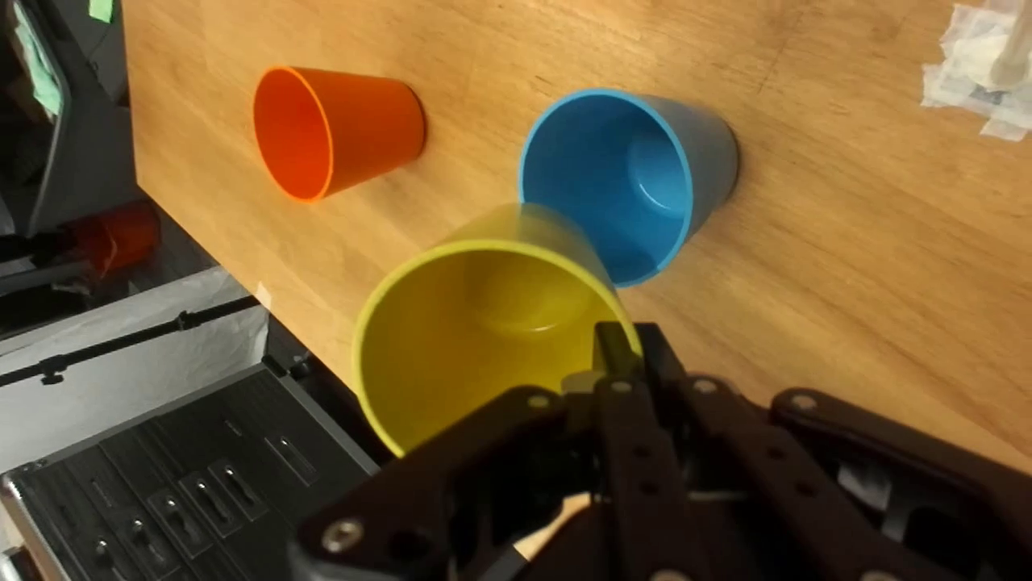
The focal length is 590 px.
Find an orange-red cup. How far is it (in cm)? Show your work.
Pixel: (339, 119)
Endpoints: (254, 130), (421, 146)
Apparent span = sqrt((421 - 254)**2 + (146 - 130)**2) = 168 px
Actual span ~ 10.3 cm
Depth = focal length * actual span / apparent span = 590 * 10.3 / 168 = 36.2 cm
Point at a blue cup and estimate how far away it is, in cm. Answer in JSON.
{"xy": [629, 166], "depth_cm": 30.3}
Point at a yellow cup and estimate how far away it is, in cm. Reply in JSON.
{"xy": [478, 317], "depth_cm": 23.1}
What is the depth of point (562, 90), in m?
0.319
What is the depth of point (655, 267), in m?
0.231
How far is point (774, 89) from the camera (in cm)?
25.7
